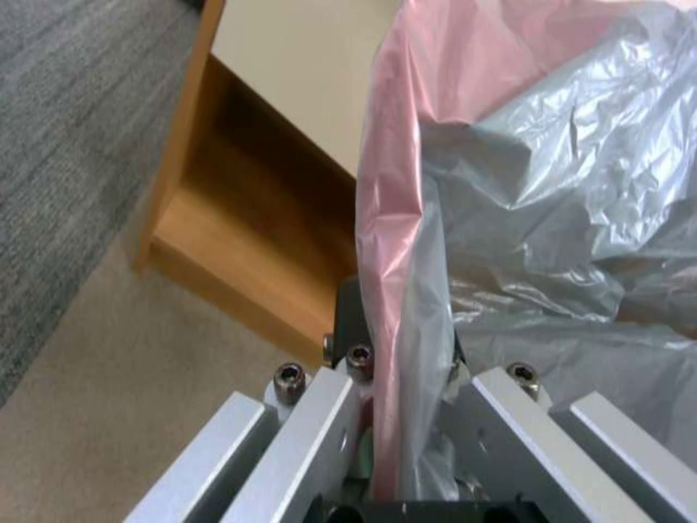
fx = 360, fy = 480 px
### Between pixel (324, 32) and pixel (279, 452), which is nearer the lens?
pixel (279, 452)

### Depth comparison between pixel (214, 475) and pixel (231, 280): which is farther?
pixel (231, 280)

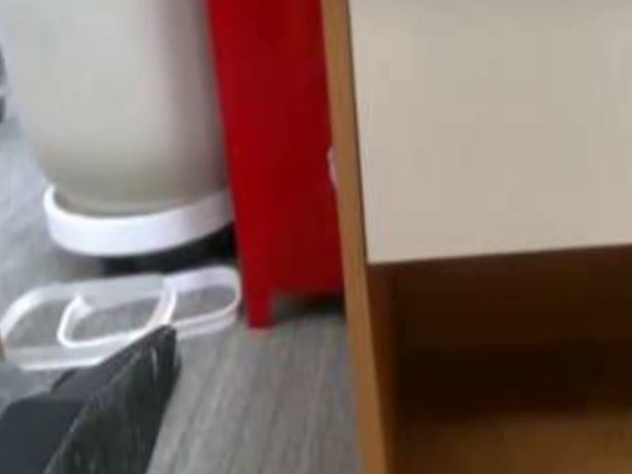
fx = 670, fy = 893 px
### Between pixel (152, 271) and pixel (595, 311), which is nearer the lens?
pixel (595, 311)

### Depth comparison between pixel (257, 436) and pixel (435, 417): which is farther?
pixel (257, 436)

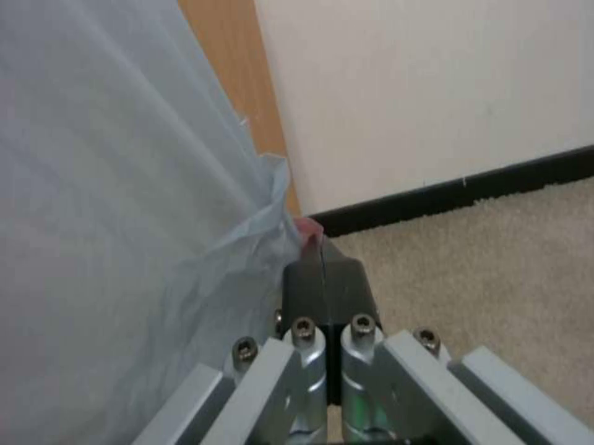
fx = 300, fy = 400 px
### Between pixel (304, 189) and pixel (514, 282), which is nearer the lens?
pixel (514, 282)

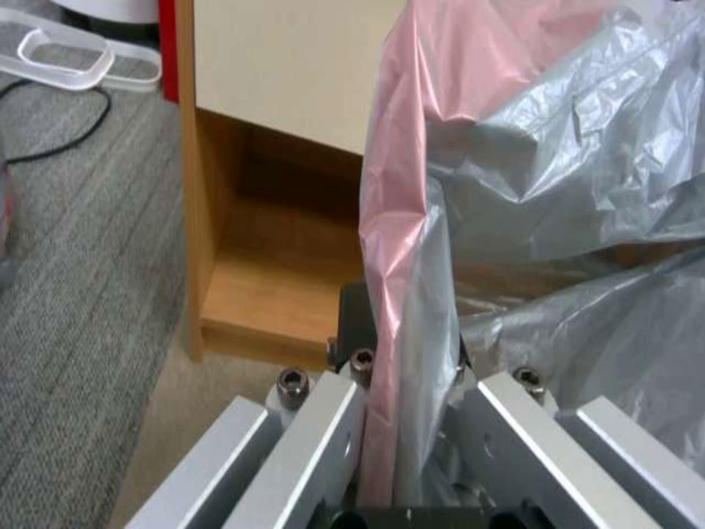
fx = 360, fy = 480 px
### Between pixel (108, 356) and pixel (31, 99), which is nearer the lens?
pixel (108, 356)

